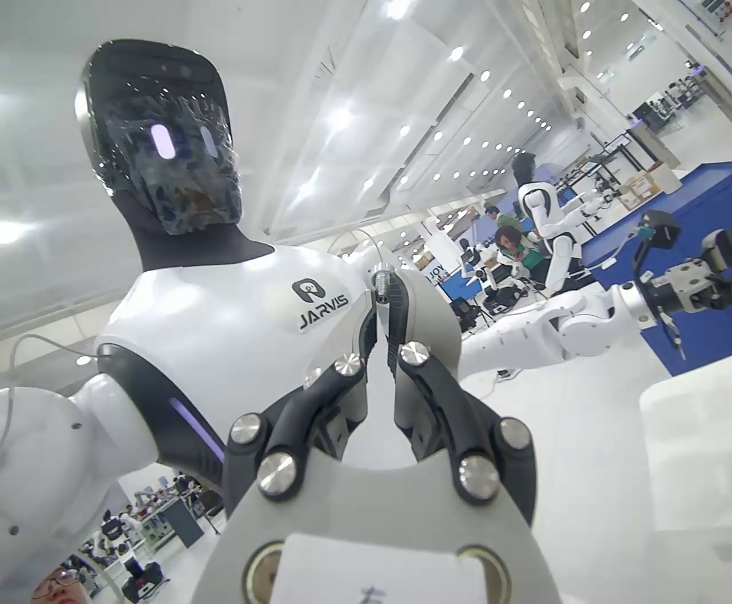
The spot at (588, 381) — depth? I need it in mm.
1937 mm.
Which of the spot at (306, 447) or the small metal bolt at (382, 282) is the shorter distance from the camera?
The spot at (306, 447).
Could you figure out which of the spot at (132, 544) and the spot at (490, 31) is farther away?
The spot at (490, 31).
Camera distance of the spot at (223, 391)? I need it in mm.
220 mm.
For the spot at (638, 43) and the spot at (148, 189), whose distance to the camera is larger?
The spot at (638, 43).
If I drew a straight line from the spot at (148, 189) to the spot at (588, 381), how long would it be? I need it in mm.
2555 mm.
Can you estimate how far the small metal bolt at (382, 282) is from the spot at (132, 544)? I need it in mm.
5761 mm.
